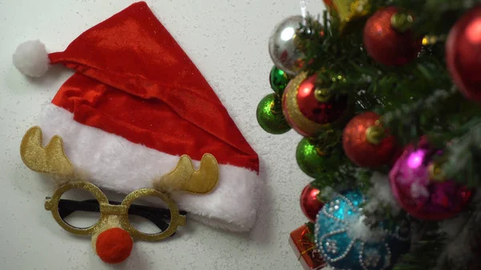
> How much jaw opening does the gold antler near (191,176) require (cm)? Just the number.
4.5
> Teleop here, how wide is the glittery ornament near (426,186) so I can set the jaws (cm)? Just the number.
5.7
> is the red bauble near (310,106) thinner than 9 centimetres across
yes
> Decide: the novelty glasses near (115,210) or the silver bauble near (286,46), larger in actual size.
novelty glasses
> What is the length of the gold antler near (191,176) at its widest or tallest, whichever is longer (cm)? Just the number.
7.6
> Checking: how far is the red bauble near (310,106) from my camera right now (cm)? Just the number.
57.8
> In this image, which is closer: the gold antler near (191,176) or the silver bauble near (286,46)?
silver bauble
